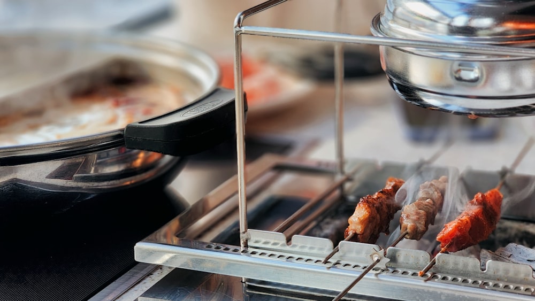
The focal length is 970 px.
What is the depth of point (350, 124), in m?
1.471
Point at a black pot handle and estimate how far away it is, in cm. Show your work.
Position in the image: (187, 126)
Endpoints: (126, 145), (246, 108)
Size in pixels = sqrt((246 - 126)**2 + (145 - 108)**2) = 126 px
Actual size ~ 11.7 cm
Distance from the camera = focal length * actual size / size in pixels = 970 * 11.7 / 126 = 90.1 cm
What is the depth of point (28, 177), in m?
0.897
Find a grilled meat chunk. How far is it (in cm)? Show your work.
Position in the image: (374, 213)
Endpoints: (353, 240), (400, 179)
Size in pixels = sqrt((400 - 353)**2 + (240 - 179)**2) = 77 px
Actual size ~ 7.2 cm
Distance from the camera = focal length * actual size / size in pixels = 970 * 7.2 / 77 = 90.7 cm
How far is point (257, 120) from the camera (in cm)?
148.0
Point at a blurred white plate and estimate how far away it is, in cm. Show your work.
Position in the image: (269, 87)
Endpoints: (222, 76), (310, 94)
Size in pixels = sqrt((310 - 222)**2 + (94 - 76)**2) = 90 px
Actual size ~ 14.0 cm
Distance from the camera = focal length * actual size / size in pixels = 970 * 14.0 / 90 = 150.9 cm
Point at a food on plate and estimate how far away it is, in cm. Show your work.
Position in the image: (254, 78)
Endpoints: (219, 67), (287, 88)
Size in pixels = sqrt((287 - 219)**2 + (88 - 67)**2) = 71 px
Actual size ~ 11.2 cm
Distance from the camera = focal length * actual size / size in pixels = 970 * 11.2 / 71 = 153.0 cm
